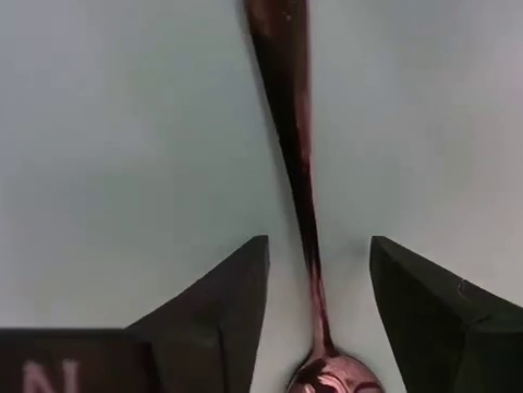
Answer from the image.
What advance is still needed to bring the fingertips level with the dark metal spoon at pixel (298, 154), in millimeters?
6
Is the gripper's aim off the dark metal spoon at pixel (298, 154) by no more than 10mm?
no
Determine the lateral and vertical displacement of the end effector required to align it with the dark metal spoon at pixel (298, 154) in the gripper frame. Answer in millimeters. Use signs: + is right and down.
-9, -30
